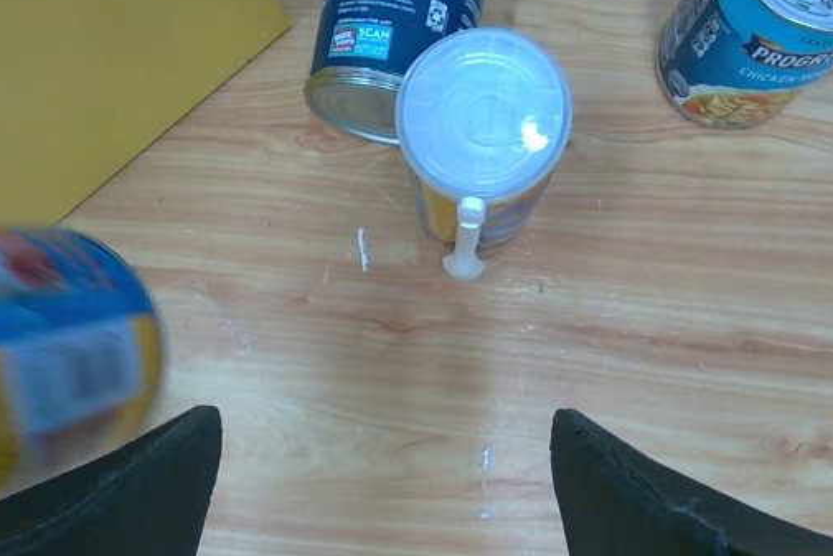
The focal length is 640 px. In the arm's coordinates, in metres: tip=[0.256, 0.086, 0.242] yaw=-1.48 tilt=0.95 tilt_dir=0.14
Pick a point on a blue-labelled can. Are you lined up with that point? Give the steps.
Blue-labelled can: pixel (769, 18)
Spot straight below the gripper: (426, 404)
Offset right in the picture ≈ 0.153 m
Offset up in the picture ≈ 0.166 m
Picture right, in the arm's axes = (cos(yaw), sin(yaw)) = (cos(-1.48), sin(-1.48)) = (0.091, -0.996)
Picture up, in the arm's axes = (-sin(yaw), cos(yaw)) = (0.996, 0.091)
Move = offset right * picture right + offset up * picture up = 0.153 * (0.091, -0.996) + 0.166 * (0.996, 0.091) = (0.179, -0.137) m
Goal = tip + move = (0.256, 0.086) + (0.179, -0.137) = (0.435, -0.051) m
Distance to move = sqrt(0.179^2 + (-0.137)^2) = 0.225 m
Lined up (within 0.02 m)? 0.225 >= 0.02, so no
